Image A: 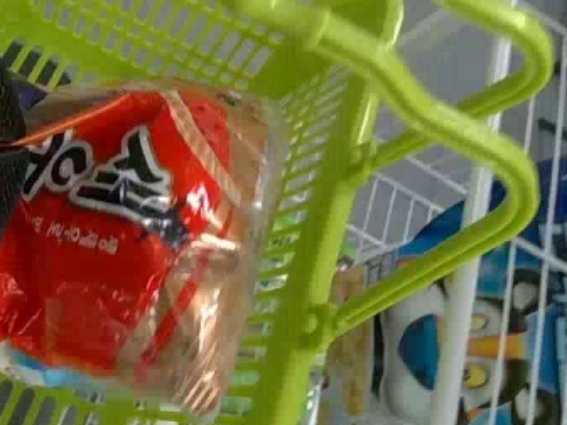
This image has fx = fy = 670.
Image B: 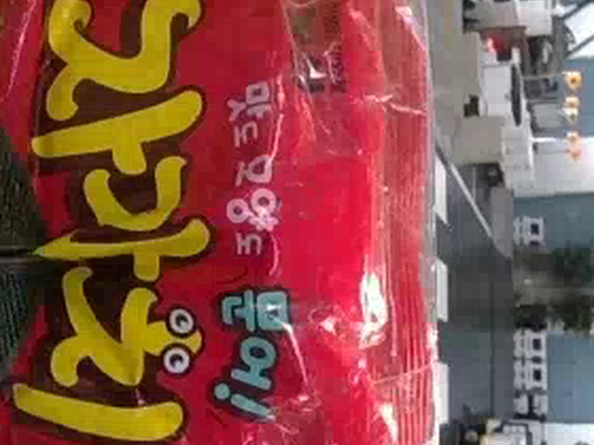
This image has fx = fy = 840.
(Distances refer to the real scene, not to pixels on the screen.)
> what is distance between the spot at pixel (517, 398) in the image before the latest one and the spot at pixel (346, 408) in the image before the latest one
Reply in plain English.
About 145 mm apart.
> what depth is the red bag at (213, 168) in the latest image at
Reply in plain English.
171 mm.
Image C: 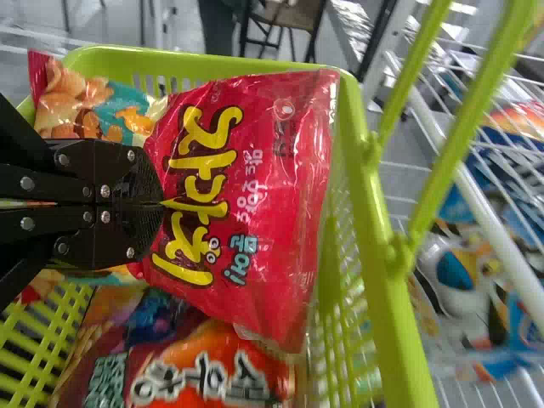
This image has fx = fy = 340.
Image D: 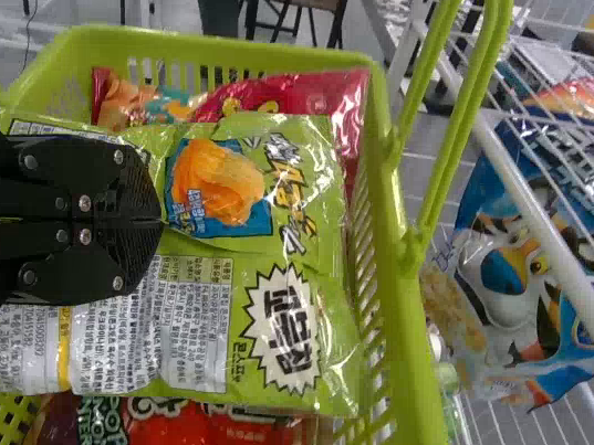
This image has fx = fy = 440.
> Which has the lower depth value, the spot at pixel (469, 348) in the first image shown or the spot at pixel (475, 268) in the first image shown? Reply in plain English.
Should be the spot at pixel (475, 268) in the first image shown.
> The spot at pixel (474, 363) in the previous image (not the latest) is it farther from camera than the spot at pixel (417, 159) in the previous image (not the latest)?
no
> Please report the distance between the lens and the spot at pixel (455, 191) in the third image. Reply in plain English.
About 408 mm.
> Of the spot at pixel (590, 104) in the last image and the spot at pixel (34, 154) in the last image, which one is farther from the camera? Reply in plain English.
The spot at pixel (590, 104) in the last image is the farther one.
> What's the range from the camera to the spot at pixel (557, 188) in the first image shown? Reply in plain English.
Estimated at 493 mm.
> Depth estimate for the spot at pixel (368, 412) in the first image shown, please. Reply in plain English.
Close to 540 mm.
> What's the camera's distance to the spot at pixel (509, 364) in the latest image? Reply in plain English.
Depth: 409 mm.
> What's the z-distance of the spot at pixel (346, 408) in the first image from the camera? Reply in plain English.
Approximately 560 mm.
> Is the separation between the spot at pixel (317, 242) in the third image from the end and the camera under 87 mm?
no
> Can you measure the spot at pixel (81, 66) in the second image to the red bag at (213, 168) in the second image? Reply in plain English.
I get 37 mm.
